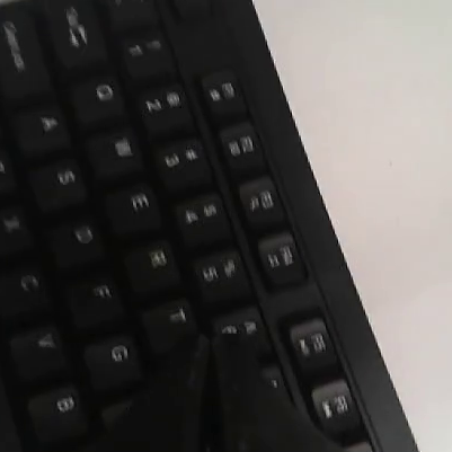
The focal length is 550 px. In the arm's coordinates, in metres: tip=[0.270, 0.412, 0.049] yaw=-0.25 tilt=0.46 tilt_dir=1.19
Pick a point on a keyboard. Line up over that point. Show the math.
Keyboard: pixel (80, 186)
Where the gripper would land: (196, 376)
Error right in the picture ≈ -0.036 m
Error up in the picture ≈ 0.055 m
Picture right, in the arm's axes = (cos(yaw), sin(yaw)) = (cos(-0.25), sin(-0.25)) = (0.969, -0.247)
Picture up, in the arm's axes = (-sin(yaw), cos(yaw)) = (0.247, 0.969)
Move = error right × picture right + error up × picture up = -0.036 × (0.969, -0.247) + 0.055 × (0.247, 0.969) = (-0.021, 0.062) m
New position = tip + move = (0.270, 0.412) + (-0.021, 0.062) = (0.249, 0.474) m
Length of the move = √((-0.021)² + 0.062²) = 0.065 m
Lined up before the move (within 0.02 m)? 0.065 ≥ 0.02, so no
